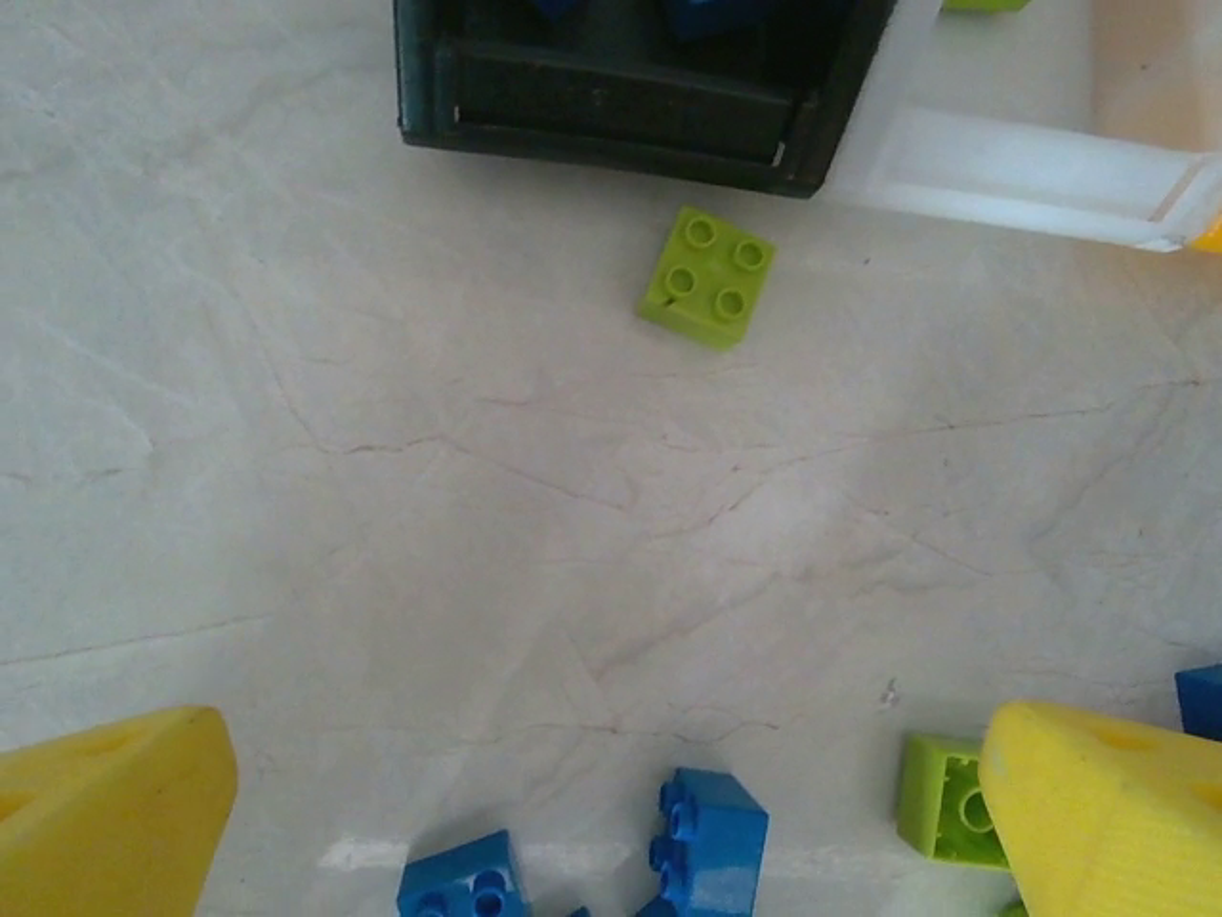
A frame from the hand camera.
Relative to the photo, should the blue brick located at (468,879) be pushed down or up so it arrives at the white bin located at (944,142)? up
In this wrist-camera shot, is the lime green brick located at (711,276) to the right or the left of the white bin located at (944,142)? left
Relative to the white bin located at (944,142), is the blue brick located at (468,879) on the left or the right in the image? left
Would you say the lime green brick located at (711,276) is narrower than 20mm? nope
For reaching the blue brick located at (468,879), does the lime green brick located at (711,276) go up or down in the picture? down
